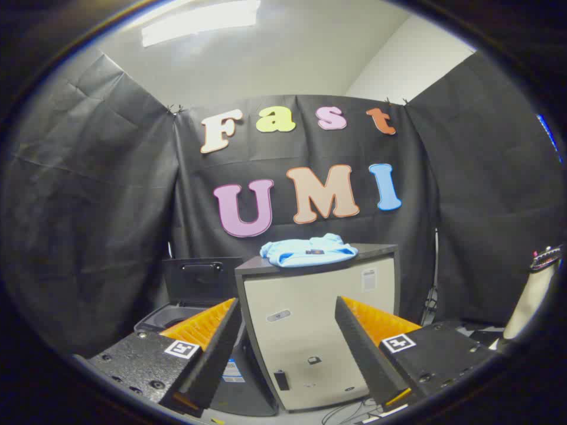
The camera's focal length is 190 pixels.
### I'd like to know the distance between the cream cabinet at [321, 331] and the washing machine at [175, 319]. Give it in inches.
Somewhere around 20.1 inches.

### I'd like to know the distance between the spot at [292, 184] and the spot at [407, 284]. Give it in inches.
Somewhere around 35.3 inches.

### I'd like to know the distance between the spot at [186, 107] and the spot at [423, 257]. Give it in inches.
Somewhere around 75.6 inches.

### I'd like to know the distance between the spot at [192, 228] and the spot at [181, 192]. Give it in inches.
Somewhere around 9.3 inches.

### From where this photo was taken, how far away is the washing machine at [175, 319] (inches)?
I'd say 19.9 inches.

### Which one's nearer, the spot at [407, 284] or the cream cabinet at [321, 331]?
The cream cabinet at [321, 331] is the nearer one.

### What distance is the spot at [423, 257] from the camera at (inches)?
The camera is 34.0 inches from the spot at [423, 257].

